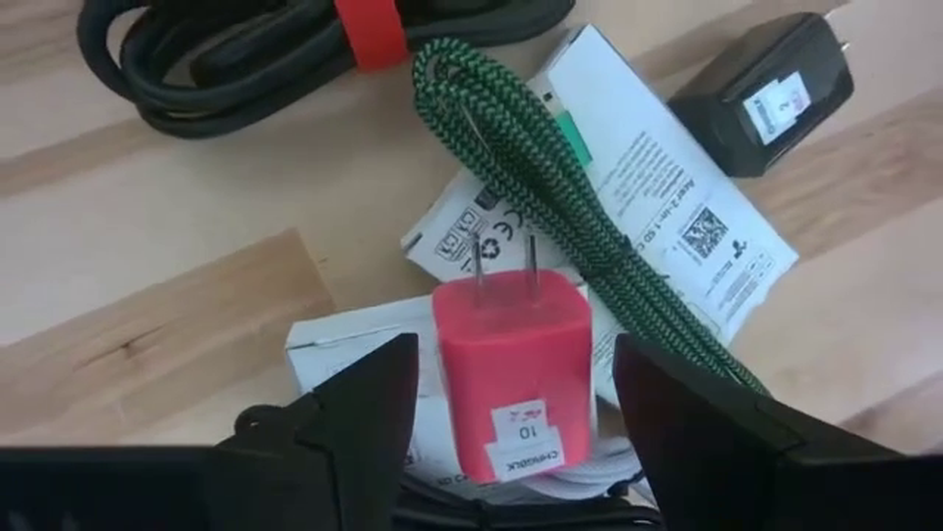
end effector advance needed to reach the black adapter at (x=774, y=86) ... 5 cm
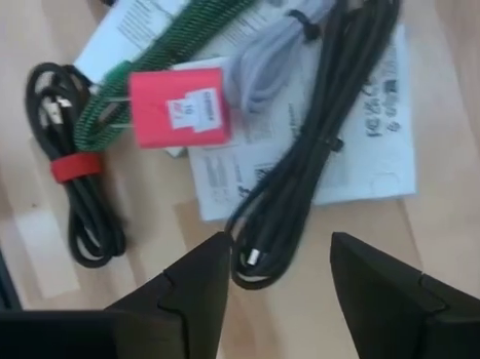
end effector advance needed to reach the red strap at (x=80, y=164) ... 9 cm
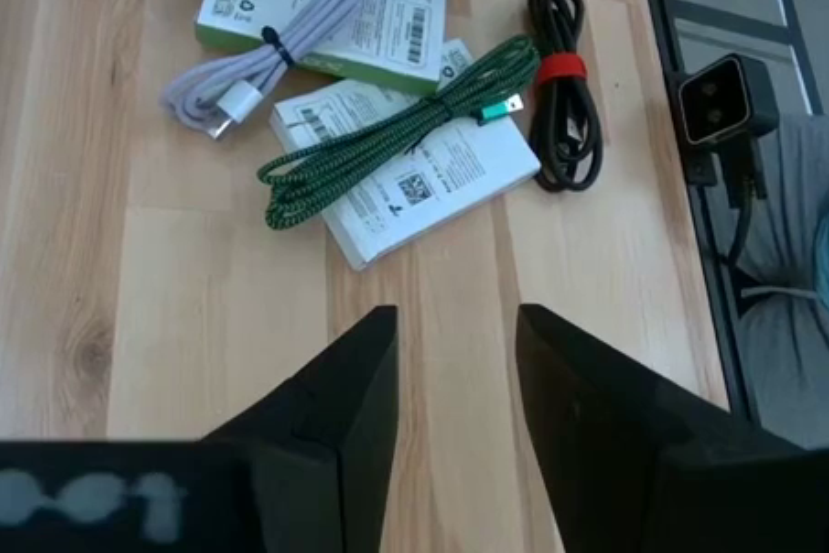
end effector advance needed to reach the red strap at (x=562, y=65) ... 24 cm
